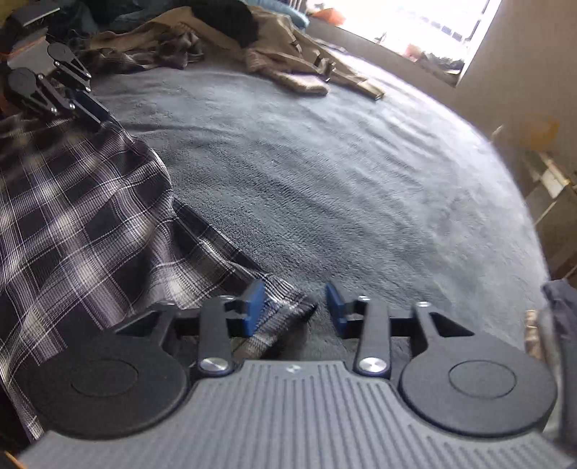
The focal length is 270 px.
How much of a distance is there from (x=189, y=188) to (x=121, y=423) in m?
0.248

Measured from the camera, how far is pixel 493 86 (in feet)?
4.478

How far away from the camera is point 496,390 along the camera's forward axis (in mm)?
42

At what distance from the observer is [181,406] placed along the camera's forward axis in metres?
0.044

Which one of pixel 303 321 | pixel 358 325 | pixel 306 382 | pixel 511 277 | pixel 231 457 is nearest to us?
pixel 231 457

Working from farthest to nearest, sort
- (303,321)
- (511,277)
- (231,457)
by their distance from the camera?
1. (511,277)
2. (303,321)
3. (231,457)

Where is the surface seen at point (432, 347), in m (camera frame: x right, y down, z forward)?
(0.039, 0.030, 0.064)

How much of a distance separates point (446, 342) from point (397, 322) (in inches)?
0.99

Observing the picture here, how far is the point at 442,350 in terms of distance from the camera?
0.202 ft

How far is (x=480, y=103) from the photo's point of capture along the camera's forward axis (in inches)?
59.00

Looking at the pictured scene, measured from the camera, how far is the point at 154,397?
44mm

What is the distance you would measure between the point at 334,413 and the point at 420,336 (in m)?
0.045

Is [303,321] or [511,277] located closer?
[303,321]

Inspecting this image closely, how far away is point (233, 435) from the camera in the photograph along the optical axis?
3.8 centimetres

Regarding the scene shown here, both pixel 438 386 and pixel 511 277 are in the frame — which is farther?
pixel 511 277

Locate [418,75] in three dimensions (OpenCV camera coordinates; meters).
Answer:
(1.024, -1.355, 1.743)

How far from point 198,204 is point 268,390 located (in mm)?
223

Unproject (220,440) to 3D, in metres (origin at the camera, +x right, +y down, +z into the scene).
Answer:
(-0.013, 0.036, 0.037)

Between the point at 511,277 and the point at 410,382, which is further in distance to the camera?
the point at 511,277

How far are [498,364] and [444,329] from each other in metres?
0.028

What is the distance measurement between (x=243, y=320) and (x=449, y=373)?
6.9cm

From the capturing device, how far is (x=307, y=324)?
0.609ft

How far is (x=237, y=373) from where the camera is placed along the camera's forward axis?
0.058m
